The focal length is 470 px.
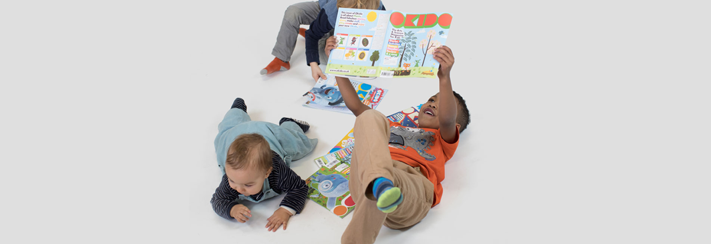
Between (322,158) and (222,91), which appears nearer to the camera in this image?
(322,158)

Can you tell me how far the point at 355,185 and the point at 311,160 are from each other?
21.1 inches

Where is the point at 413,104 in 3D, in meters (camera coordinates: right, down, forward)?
(0.31, -0.10, 2.53)

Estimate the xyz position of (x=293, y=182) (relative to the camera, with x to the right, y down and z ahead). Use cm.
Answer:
(-25, 25, 193)

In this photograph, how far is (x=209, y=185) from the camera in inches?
82.0

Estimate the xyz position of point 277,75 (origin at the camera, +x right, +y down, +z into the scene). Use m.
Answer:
(-0.47, -0.28, 2.85)

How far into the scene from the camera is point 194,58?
297 centimetres

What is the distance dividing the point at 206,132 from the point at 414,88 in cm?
114

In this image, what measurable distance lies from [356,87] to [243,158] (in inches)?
43.3

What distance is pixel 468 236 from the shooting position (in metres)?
1.79

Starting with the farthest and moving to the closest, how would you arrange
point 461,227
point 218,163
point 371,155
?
1. point 218,163
2. point 461,227
3. point 371,155

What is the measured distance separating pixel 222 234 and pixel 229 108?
0.90 metres

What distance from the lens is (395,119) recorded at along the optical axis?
236cm

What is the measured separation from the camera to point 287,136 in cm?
213

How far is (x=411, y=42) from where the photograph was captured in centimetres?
185

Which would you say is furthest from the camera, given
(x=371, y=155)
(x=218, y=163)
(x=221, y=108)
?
(x=221, y=108)

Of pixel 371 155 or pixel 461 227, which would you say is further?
pixel 461 227

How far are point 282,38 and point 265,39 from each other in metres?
0.34

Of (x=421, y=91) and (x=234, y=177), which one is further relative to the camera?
(x=421, y=91)

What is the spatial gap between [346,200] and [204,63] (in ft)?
4.86

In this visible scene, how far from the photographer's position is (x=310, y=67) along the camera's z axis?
2.89 meters

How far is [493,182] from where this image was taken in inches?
79.7

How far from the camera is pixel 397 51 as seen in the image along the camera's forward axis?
1.88 m
